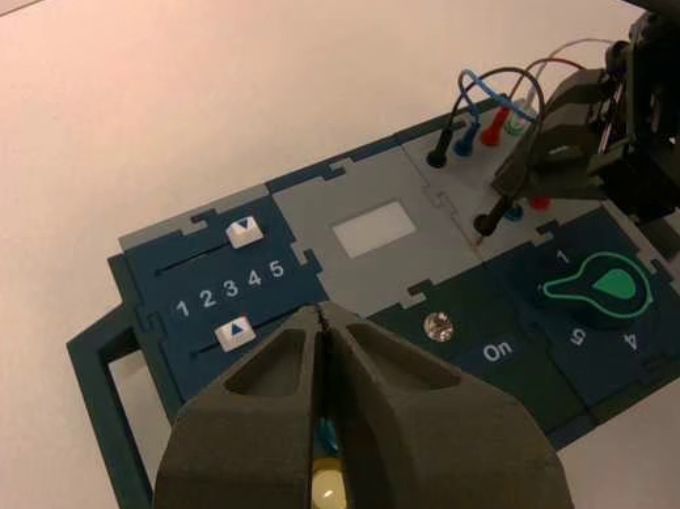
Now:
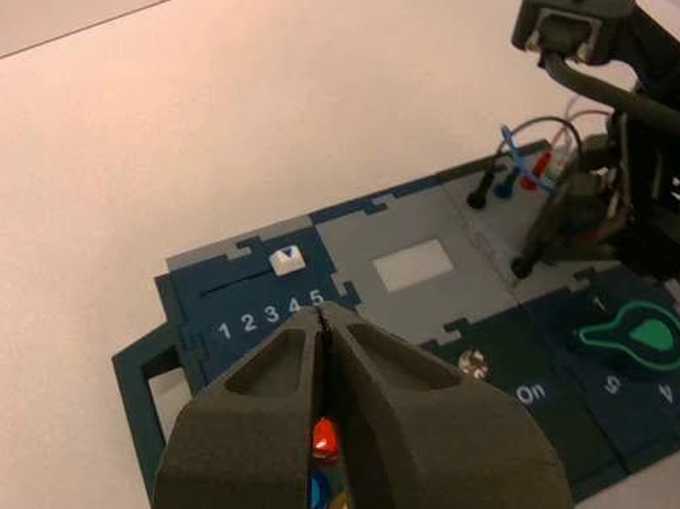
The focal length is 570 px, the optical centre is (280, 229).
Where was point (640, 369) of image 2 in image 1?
[604, 319]
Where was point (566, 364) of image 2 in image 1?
[532, 319]
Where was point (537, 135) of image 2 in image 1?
[496, 87]
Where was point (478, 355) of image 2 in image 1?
[443, 316]
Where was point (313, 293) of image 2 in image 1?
[273, 264]
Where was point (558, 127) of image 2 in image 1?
[517, 78]
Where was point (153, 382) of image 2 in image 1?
[114, 367]
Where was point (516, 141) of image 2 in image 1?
[473, 97]
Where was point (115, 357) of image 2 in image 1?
[71, 343]
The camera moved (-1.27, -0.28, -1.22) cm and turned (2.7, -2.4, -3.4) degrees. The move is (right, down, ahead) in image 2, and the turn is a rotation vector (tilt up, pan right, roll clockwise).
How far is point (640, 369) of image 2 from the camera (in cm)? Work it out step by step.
Match in image 1: (604, 319)
Lens distortion: small
Corrected for the turn = (604, 319) rotated by (-2.7, 2.4, 3.4) degrees = (633, 370)
Parallax in x = 633 − 640 = -7 px, too small to triangulate
Estimated depth ≈ 32.8 cm
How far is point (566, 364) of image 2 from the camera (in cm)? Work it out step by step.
Match in image 1: (532, 319)
Lens distortion: small
Corrected for the turn = (532, 319) rotated by (-2.7, 2.4, 3.4) degrees = (557, 365)
Parallax in x = 557 − 566 = -9 px, too small to triangulate
Estimated depth ≈ 34.1 cm
